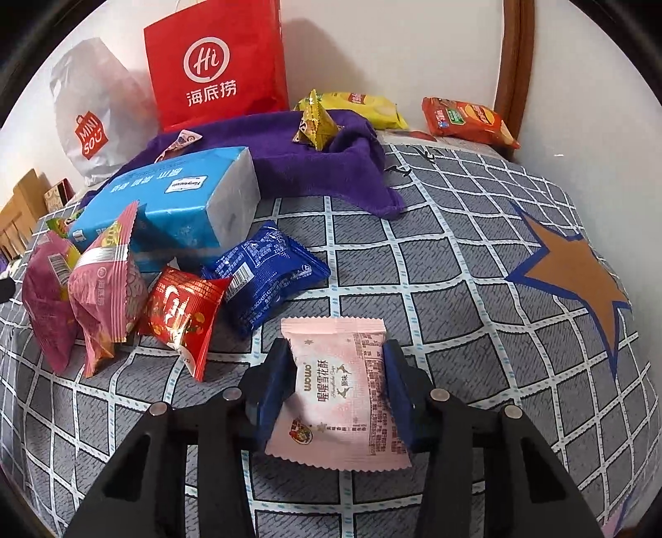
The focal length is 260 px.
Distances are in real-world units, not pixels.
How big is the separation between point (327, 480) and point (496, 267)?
0.545 feet

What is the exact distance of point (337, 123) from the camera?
308 mm

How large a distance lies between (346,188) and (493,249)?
12.8 cm

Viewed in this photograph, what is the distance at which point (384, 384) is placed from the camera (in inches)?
3.87

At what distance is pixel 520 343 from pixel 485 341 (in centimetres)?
2.7

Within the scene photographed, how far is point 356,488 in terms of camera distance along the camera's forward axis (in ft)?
0.258

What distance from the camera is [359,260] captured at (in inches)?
6.39

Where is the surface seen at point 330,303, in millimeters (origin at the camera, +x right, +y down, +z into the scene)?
(-3, 12, 142)

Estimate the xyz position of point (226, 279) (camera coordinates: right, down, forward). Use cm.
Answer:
(-5.6, -0.1, 12.2)

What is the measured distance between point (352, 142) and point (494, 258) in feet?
0.546

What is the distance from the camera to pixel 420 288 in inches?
5.77

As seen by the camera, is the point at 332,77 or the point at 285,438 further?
the point at 332,77

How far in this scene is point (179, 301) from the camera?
0.352ft

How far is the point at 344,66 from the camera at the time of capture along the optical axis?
0.363 meters

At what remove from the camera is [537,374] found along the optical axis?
101 millimetres

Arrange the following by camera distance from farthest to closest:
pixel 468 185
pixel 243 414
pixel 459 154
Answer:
pixel 459 154 > pixel 468 185 > pixel 243 414

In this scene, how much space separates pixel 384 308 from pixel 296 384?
6.6 cm

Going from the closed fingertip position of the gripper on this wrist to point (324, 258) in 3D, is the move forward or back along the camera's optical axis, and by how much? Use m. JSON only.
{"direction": "forward", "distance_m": 0.035}

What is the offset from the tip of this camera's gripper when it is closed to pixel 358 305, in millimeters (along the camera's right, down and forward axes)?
(11, -23, 11)

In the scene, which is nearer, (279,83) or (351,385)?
(351,385)

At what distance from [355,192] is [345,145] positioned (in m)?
0.074

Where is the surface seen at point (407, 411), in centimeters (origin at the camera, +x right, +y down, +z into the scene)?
(2.3, 4.2, 7.2)

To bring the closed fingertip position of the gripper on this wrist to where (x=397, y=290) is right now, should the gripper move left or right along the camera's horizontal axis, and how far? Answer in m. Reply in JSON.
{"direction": "right", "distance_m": 0.035}

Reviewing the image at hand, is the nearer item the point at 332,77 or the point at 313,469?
the point at 313,469

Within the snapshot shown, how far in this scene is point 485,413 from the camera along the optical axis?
6.5 cm

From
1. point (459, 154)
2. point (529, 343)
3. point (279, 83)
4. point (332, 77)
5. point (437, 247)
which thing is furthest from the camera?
point (332, 77)

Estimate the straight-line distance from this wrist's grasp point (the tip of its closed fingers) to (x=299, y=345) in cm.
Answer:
2.8
